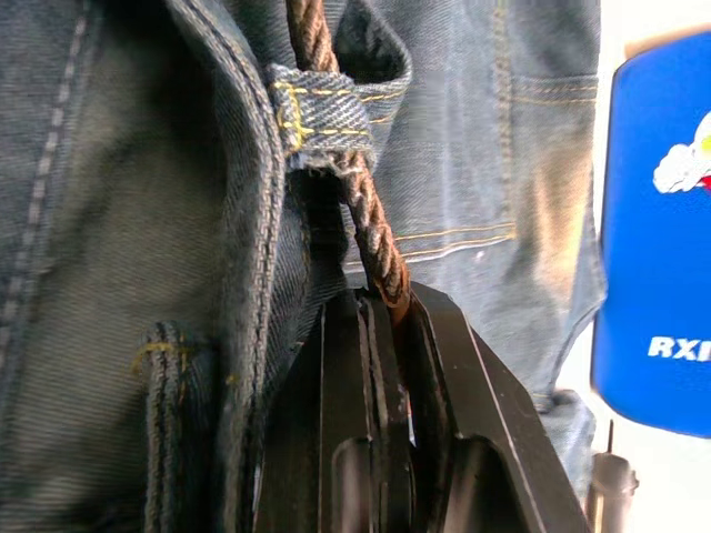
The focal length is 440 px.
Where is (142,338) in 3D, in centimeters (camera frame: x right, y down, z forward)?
(-4.3, 1.5, 8.8)

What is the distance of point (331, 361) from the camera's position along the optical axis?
0.065 m

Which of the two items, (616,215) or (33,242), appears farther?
(616,215)

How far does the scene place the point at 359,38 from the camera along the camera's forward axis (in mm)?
104

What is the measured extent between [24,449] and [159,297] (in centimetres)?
3.7

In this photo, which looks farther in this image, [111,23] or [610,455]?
[610,455]

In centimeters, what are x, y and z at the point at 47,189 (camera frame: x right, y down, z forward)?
(-6.1, -1.4, 8.6)

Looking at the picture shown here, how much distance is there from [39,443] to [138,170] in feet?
0.189

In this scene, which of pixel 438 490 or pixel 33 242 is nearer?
pixel 438 490

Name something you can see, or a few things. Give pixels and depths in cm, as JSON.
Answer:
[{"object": "belt", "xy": [366, 221], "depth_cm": 8.1}]

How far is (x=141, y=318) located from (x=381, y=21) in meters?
0.087

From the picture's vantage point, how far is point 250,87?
0.069 metres

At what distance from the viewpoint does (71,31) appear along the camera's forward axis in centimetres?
8.8

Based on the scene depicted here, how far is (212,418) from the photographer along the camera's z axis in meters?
0.075

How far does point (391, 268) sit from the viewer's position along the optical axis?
8.1 centimetres

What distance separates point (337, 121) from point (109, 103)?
52 mm

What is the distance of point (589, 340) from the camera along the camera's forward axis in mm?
436

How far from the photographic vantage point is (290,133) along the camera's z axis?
0.071m
